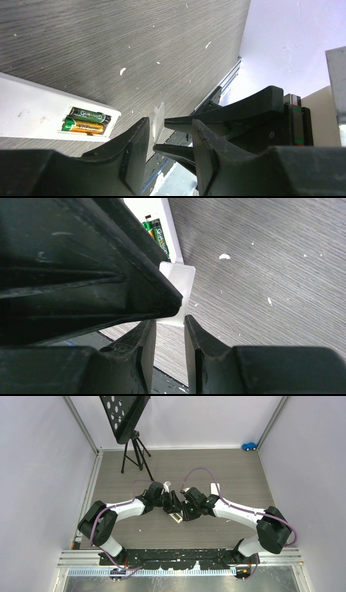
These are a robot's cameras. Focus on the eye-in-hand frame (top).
Operator: Operator check: the white remote control near x=28, y=112 left or right of TCP?
Robot: Left.
Operator: what is distance of the white remote control near x=28, y=112 to the camera
In inches, please.
Robot: 4.5 inches.
